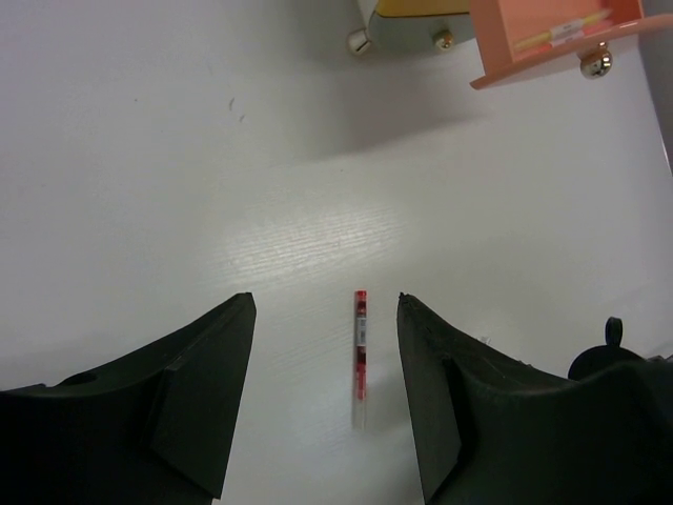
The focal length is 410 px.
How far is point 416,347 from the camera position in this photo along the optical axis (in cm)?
11.0

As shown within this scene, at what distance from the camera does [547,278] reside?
0.57 meters

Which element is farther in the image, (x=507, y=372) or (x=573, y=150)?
(x=573, y=150)

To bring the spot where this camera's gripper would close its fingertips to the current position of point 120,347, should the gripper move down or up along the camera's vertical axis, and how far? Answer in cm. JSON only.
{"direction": "down", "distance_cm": 6.1}

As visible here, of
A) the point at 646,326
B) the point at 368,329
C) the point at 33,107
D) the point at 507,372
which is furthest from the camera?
the point at 646,326

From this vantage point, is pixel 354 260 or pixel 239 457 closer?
pixel 239 457

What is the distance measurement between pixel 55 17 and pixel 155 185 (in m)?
0.16

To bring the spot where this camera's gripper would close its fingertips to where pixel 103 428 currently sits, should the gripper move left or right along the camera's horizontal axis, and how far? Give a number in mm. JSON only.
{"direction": "left", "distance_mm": 26}

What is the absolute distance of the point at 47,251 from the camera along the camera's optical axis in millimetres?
331

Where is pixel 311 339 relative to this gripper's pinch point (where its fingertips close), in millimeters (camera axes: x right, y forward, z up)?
(-22, 267, -68)

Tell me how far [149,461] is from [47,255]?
0.33 metres

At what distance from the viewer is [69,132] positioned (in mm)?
346

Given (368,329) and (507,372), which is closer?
(507,372)

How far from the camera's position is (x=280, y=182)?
0.42 meters

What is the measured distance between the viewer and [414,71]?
20.00 inches

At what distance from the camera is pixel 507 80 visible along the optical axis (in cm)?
32.0

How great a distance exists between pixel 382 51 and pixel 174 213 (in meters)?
0.31

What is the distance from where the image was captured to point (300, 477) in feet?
1.30

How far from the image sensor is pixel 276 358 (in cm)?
39.9

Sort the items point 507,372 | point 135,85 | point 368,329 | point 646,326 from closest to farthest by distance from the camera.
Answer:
point 507,372
point 135,85
point 368,329
point 646,326

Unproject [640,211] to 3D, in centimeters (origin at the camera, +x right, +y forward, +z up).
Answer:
(49.8, 67.7, 6.8)

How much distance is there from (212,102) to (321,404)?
31.7cm

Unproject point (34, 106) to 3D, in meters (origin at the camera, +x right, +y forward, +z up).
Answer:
(-0.253, 0.337, 0.121)

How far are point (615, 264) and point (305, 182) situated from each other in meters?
0.51

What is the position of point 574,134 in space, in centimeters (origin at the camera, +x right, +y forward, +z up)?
(35.9, 62.6, 18.2)

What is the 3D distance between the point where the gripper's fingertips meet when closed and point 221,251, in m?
0.26

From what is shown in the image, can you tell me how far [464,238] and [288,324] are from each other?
0.809 feet
